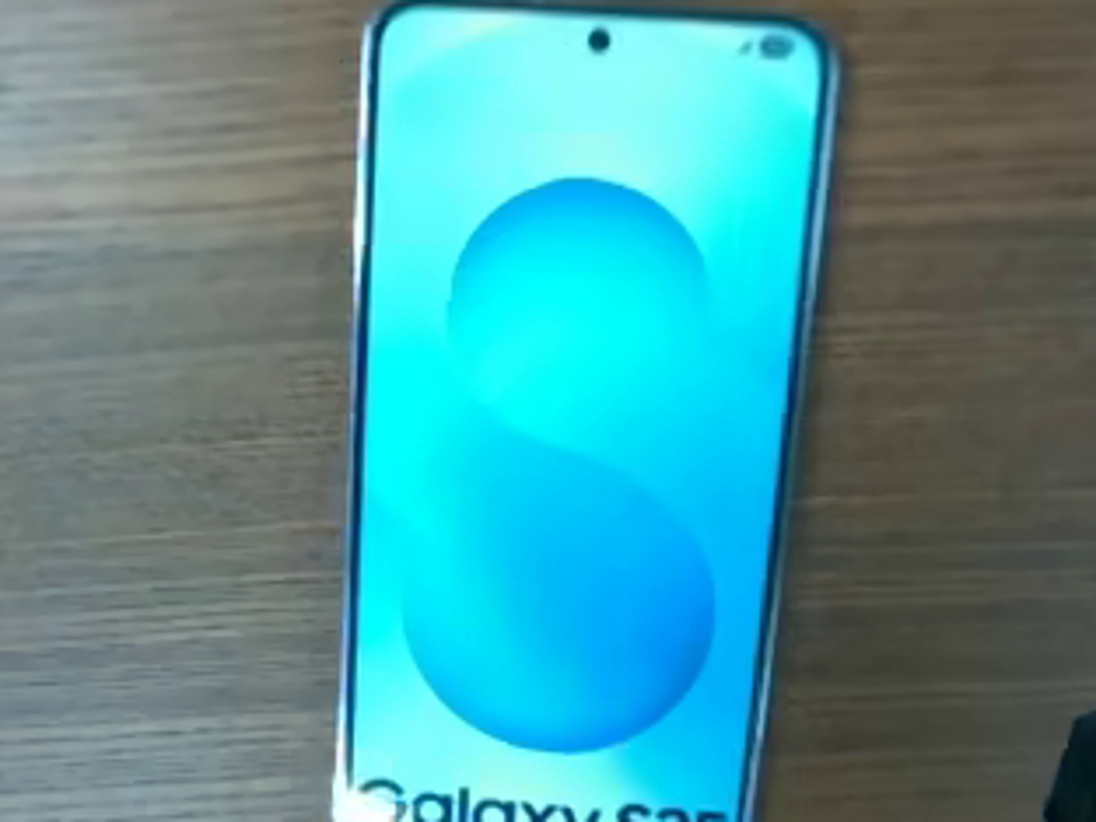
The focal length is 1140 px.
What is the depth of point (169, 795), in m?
0.204
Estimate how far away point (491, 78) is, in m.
0.171
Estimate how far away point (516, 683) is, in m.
0.189
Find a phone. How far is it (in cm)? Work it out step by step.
Position in the image: (597, 141)
Edge pixels: (356, 436), (794, 458)
Apparent size = sqrt((794 - 356)^2 + (458 - 436)^2) = 439 px
Actual size ≈ 7.0 cm
Depth = focal length * actual size / apparent size = 1140 * 7.0 / 439 = 18.2 cm
